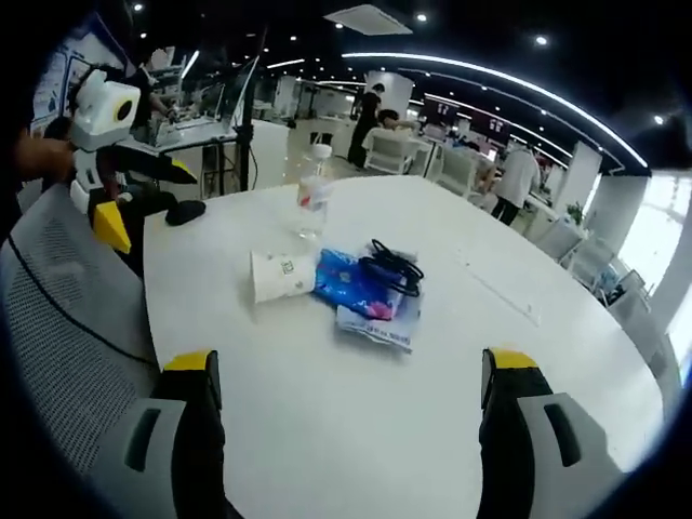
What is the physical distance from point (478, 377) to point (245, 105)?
0.963 m

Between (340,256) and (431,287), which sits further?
(431,287)

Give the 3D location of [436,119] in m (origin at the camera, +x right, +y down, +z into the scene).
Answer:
(1.356, -2.116, 2.946)

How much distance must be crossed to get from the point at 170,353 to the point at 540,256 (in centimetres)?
110.3

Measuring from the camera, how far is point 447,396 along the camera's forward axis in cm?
22.5

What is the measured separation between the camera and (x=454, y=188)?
218.0 cm

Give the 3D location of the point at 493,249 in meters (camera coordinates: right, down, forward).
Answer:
(0.446, -0.016, 0.608)

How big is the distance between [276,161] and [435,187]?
1473mm

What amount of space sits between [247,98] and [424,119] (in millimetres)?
3365

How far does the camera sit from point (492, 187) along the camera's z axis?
2.163 m

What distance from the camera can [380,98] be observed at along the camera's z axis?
293.7 centimetres

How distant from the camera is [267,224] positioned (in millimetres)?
450

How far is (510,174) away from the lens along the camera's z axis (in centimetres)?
200.9

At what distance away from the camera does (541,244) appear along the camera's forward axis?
6.972 feet

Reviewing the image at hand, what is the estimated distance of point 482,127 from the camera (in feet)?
7.817

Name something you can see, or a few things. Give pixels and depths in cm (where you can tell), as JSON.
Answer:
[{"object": "large white round table", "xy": [443, 373], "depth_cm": 25.3}, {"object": "coiled black cable", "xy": [391, 266]}, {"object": "tipped white paper cup", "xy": [279, 277], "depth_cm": 27.2}, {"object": "clear plastic bottle", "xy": [314, 195]}]

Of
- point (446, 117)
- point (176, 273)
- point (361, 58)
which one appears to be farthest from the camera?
point (361, 58)

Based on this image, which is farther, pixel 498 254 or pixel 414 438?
pixel 498 254
